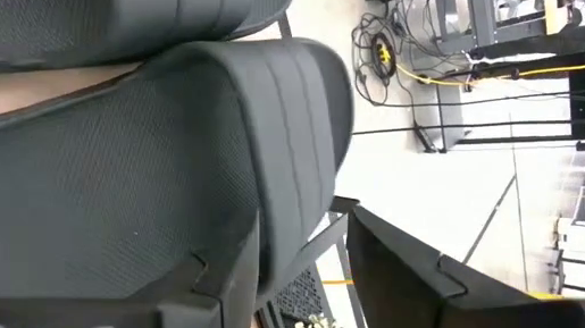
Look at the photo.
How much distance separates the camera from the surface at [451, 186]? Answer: Looks like 306 centimeters.
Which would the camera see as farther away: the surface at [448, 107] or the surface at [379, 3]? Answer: the surface at [448, 107]
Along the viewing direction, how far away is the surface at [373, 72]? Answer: I'd estimate 218 centimeters.
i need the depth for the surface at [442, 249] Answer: 293 centimeters, roughly.
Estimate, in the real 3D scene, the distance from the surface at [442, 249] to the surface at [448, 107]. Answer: Just about 110 centimeters.
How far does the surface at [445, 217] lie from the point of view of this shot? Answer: 299 centimeters, roughly.
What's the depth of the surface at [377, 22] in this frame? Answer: It's about 221 centimeters away.
